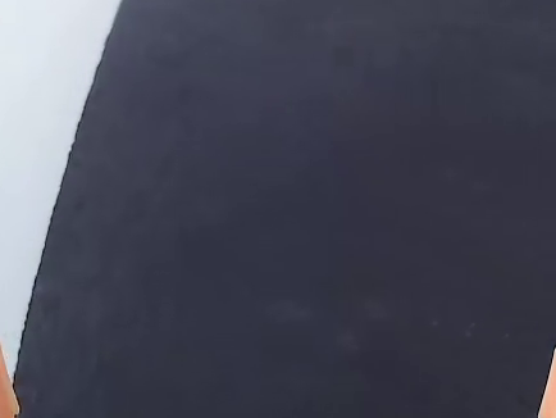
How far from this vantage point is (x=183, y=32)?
692mm

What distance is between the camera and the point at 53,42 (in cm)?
72.0

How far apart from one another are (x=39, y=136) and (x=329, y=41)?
0.945 ft

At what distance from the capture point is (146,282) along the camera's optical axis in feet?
1.560

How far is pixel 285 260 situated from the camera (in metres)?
0.483

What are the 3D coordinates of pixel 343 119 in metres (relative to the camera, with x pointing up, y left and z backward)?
(0.074, -0.054, -0.581)

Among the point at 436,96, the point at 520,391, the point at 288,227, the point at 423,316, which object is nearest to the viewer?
the point at 520,391

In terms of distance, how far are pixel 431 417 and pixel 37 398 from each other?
0.246 meters

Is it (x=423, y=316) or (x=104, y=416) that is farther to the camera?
(x=423, y=316)

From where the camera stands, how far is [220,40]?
2.221ft

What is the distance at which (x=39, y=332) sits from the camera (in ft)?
1.478

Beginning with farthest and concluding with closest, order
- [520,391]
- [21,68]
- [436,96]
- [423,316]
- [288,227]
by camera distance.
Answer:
[21,68] > [436,96] > [288,227] > [423,316] > [520,391]

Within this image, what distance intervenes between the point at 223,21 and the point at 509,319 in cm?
42.8

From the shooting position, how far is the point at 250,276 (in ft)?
1.559

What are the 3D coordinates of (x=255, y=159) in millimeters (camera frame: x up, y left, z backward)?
(39, 17, -554)

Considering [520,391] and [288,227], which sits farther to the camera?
[288,227]

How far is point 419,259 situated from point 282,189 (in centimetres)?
11.8

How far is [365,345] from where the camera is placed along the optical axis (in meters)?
0.433

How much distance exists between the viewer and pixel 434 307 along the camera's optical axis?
17.68 inches

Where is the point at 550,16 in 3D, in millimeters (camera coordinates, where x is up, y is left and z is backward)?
(215, -297, -697)

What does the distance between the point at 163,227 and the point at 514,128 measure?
0.983 ft

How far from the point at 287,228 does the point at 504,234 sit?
0.514 ft

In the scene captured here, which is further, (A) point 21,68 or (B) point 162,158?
(A) point 21,68
